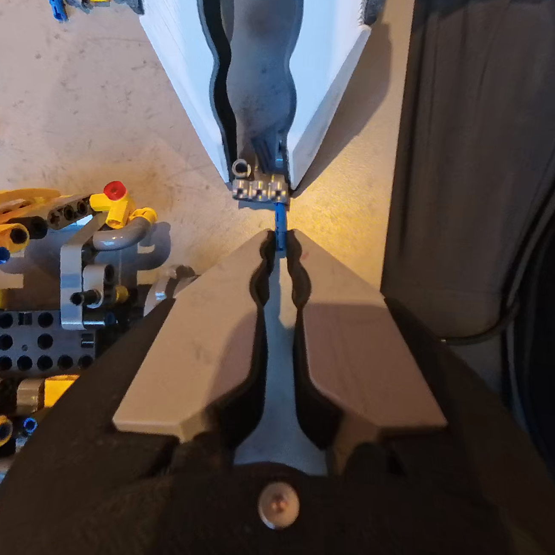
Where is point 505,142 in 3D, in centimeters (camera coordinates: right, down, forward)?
(15.1, -9.0, 22.2)

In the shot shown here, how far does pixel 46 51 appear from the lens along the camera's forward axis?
6.56 inches

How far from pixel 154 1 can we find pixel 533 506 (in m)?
0.152

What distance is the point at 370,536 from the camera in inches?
1.88

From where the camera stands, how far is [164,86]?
16.1 cm

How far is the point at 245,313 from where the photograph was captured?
91 mm

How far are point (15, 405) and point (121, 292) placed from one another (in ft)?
0.185

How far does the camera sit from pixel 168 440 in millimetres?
64

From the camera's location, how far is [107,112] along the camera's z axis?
0.536 ft

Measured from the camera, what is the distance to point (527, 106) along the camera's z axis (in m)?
0.219

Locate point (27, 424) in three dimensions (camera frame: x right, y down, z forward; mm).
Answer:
(-82, 48, 115)

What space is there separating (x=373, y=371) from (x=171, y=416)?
0.139 ft

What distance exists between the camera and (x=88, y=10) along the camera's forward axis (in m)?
0.164
